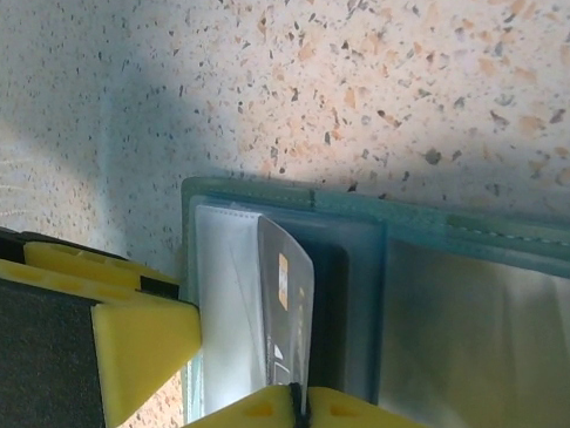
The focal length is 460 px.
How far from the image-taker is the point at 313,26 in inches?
4.84

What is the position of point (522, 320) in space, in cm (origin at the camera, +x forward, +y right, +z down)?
(8.8, 4.7, 2.1)

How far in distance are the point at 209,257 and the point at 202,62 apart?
68 mm

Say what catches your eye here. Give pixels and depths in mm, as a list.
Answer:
- credit card (285, 306): 108 mm
- open card holder (482, 236): 91 mm

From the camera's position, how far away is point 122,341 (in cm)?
12.3

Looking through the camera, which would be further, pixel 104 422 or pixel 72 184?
pixel 72 184

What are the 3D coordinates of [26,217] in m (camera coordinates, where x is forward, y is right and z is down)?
(0.324, -0.181, 0.003)

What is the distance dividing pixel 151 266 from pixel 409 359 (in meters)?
0.126

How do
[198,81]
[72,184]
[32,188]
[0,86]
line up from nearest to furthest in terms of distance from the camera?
[198,81]
[72,184]
[32,188]
[0,86]

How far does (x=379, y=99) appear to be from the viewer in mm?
110

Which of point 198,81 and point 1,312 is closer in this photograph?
point 1,312

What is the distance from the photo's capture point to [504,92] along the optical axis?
89mm

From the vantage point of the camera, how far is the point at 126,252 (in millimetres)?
215

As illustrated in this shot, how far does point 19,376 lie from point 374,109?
4.34 inches

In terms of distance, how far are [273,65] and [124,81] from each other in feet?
0.313

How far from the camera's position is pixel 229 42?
0.149 m

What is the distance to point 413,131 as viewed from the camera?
0.104m

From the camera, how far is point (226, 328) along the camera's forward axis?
139 mm
